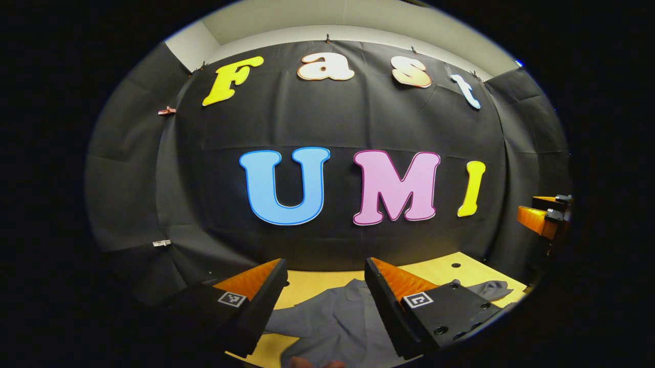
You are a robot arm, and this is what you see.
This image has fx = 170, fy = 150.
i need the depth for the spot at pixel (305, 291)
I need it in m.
approximately 0.544 m
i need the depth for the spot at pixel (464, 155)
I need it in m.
approximately 0.538 m
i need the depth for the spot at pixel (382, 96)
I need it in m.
approximately 0.530 m
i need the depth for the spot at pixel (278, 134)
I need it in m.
approximately 0.543 m
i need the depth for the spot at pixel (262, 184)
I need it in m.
approximately 0.561 m
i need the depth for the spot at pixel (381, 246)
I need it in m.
approximately 0.633 m
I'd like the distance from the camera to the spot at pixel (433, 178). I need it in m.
approximately 0.562 m
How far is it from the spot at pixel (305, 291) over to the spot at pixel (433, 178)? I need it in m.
approximately 0.740 m
